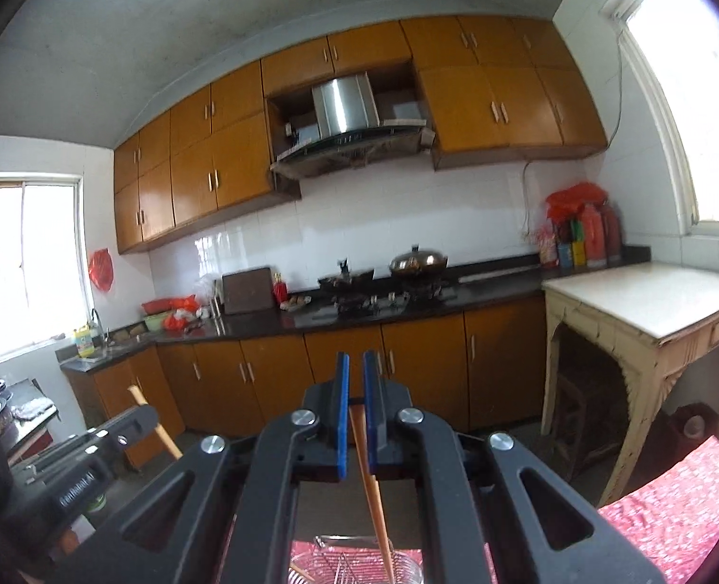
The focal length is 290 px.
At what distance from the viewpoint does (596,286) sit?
0.830 meters

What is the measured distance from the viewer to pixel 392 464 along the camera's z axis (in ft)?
0.218

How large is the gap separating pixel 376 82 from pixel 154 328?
7.724ft

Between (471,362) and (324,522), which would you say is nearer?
(324,522)

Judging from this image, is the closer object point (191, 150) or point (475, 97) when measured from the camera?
point (475, 97)

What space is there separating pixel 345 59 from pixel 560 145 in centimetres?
128.5

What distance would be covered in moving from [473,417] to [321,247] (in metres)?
1.347

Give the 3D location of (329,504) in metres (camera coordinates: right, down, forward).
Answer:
(-0.128, 0.935, 1.031)

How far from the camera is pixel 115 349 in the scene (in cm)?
142.1

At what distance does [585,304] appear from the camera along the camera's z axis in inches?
28.46

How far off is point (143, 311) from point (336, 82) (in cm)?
232.1

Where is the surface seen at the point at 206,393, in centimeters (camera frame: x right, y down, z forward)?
(-94.4, 63.1, 155.4)

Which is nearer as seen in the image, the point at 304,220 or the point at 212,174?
the point at 212,174

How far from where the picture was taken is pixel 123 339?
1679 mm

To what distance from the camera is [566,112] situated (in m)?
1.097

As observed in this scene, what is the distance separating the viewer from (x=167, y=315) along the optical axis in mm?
1853

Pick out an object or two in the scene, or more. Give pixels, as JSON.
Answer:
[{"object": "orange-brown chopstick", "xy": [373, 492]}, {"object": "cream side table", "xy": [642, 306]}]

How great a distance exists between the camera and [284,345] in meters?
1.382
